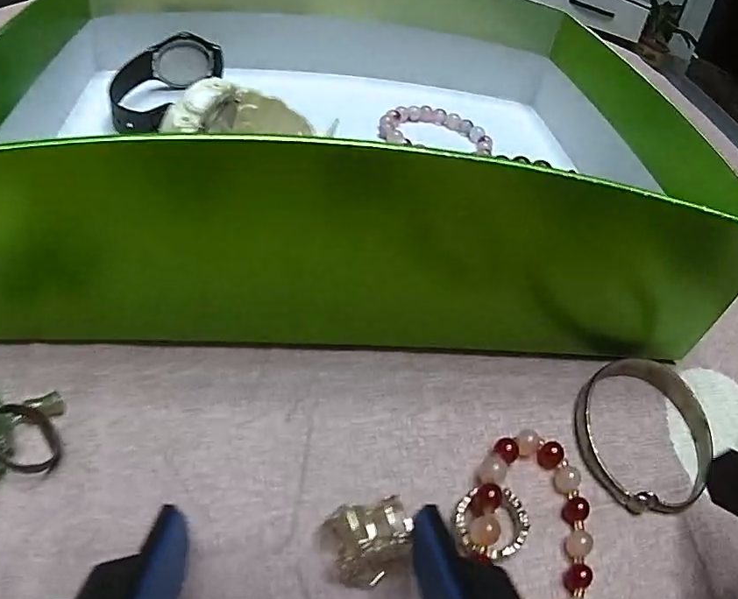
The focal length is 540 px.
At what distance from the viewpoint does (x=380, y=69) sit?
11.92 inches

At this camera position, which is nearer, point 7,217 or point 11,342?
point 7,217

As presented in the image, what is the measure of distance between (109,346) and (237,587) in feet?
0.277

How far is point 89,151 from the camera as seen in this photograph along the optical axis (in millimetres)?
103

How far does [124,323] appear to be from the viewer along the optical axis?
147mm

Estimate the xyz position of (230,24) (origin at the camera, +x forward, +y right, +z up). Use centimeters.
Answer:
(26.8, -7.1, 15.7)

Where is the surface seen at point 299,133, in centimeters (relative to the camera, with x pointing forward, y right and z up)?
(22.3, -2.8, 7.2)

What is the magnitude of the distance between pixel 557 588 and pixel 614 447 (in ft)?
0.186

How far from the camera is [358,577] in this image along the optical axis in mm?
122

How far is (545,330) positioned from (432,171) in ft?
0.258

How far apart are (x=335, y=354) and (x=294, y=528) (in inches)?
2.28

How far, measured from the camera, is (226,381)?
0.153 metres

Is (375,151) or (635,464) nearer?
(375,151)

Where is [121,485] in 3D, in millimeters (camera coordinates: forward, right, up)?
(125, -65, -48)

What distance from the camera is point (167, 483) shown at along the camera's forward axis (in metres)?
0.128

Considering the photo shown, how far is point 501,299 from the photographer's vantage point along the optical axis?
0.159 metres

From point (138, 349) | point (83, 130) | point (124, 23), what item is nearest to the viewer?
point (138, 349)

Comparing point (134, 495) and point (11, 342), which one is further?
point (11, 342)

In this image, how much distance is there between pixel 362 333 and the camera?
164mm

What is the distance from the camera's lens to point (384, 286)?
0.149 m

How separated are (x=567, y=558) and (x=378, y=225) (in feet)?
0.351

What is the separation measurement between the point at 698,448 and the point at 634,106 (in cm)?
15.8

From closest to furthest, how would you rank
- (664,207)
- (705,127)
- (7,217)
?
(7,217), (664,207), (705,127)
